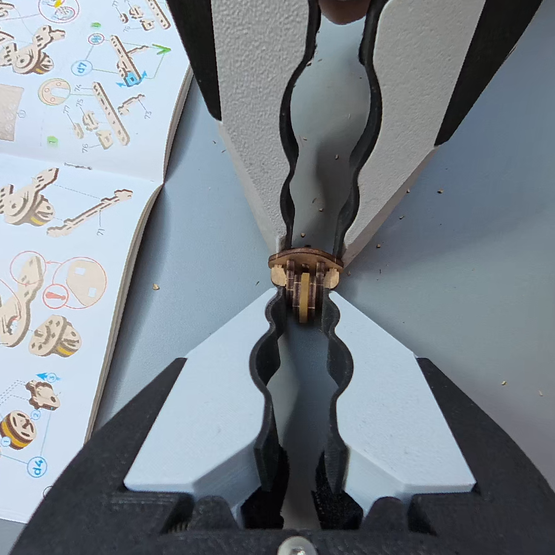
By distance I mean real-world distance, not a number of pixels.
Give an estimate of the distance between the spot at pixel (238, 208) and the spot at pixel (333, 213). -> 1.8 inches
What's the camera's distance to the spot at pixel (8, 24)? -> 8.1 inches
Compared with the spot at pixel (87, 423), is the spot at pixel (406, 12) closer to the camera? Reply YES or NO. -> YES
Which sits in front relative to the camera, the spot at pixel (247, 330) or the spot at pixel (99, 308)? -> The spot at pixel (247, 330)
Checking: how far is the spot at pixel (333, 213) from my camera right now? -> 6.6 inches
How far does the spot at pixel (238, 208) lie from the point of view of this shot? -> 6.8 inches
